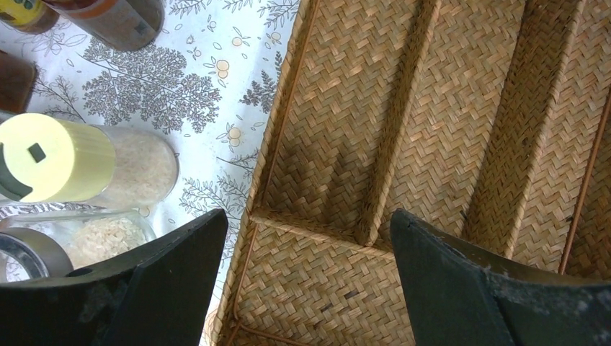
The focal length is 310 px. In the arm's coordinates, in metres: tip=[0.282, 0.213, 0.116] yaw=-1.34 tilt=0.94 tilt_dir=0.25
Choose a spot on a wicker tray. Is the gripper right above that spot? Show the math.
Wicker tray: at (436, 118)
Spot straight below the gripper: (311, 206)
Gap right in the picture ≈ 0.103 m
Gap up in the picture ≈ 0.071 m
Picture right, in the arm's axes = (cos(yaw), sin(yaw)) = (cos(-1.34), sin(-1.34)) = (0.229, -0.973)
Picture up, in the arm's axes = (-sin(yaw), cos(yaw)) = (0.973, 0.229)
Move = gap right × picture right + gap up × picture up = 0.103 × (0.229, -0.973) + 0.071 × (0.973, 0.229) = (0.093, -0.084) m
Target = tip + move = (0.282, 0.213) + (0.093, -0.084) = (0.375, 0.129) m
Length of the move = √(0.093² + (-0.084)²) = 0.125 m
Lined up (within 0.02 m)? 0.125 ≥ 0.02, so no
